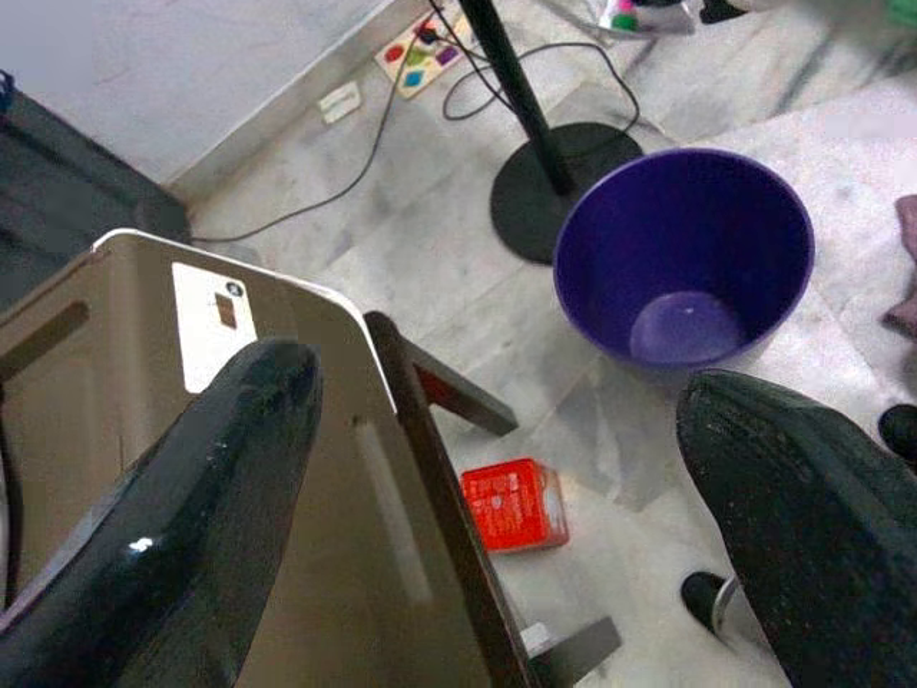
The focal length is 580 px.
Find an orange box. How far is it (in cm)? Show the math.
Pixel: (513, 500)
Edge pixels: (506, 462), (522, 548)
Span in pixels = √((522 − 506)² + (548 − 462)²) = 87 px
Actual span ≈ 11.3 cm
Depth = focal length × actual span ÷ span in pixels = 580 × 11.3 ÷ 87 = 75.3 cm
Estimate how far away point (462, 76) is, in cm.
124.2
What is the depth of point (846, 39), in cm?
94.0
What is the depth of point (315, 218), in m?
1.274
